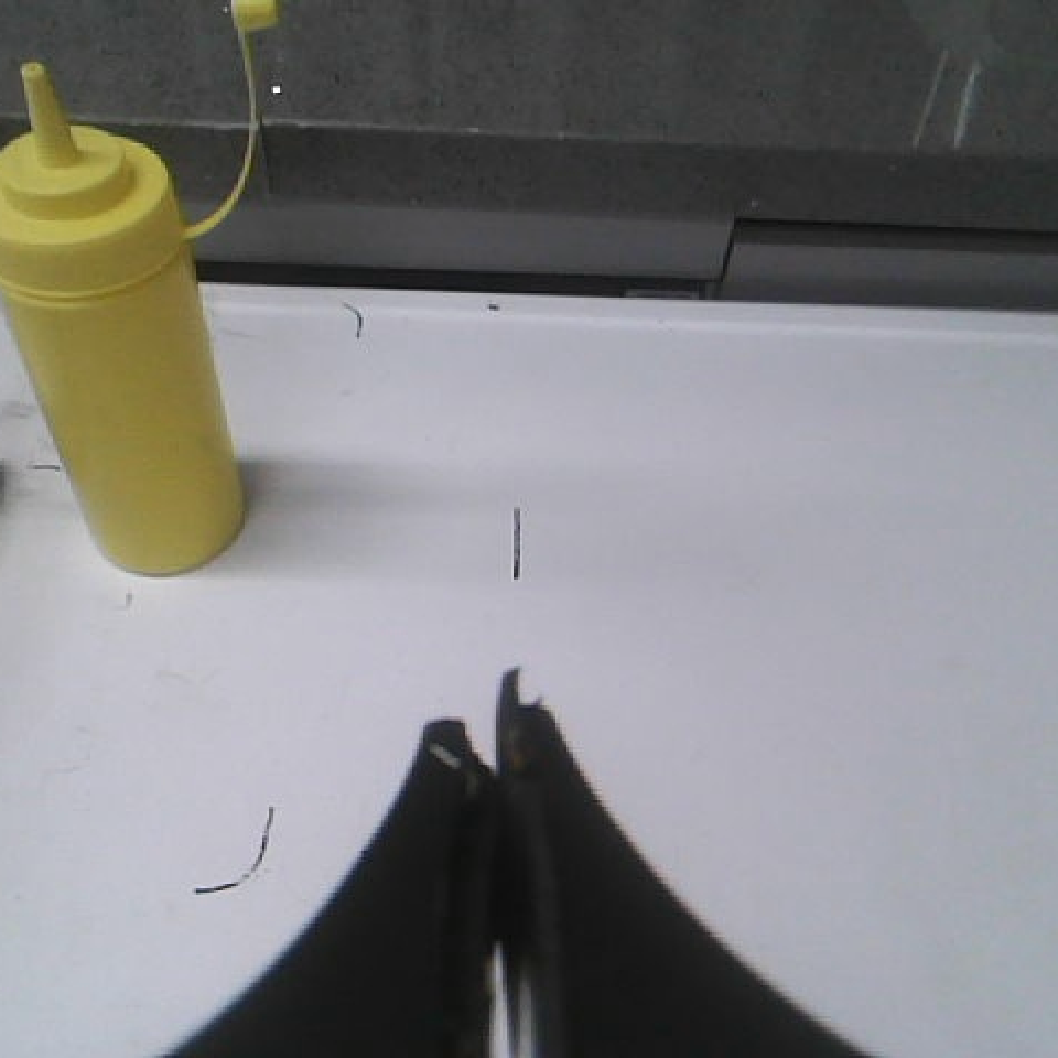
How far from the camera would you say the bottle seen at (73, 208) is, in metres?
0.316 metres
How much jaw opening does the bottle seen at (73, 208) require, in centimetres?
5.8 centimetres
